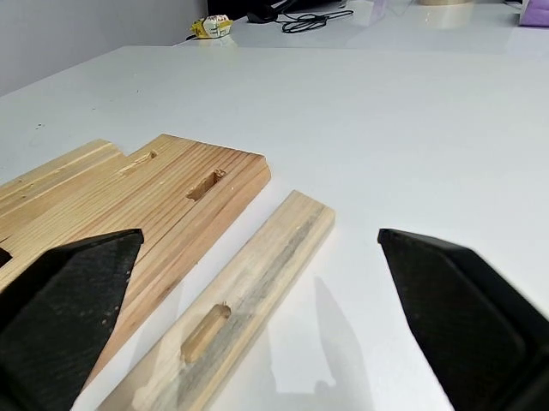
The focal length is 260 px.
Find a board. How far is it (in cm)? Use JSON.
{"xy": [180, 374], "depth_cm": 11.5}
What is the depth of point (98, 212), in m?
0.196
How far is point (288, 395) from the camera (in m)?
0.114
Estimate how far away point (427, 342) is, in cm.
7.1
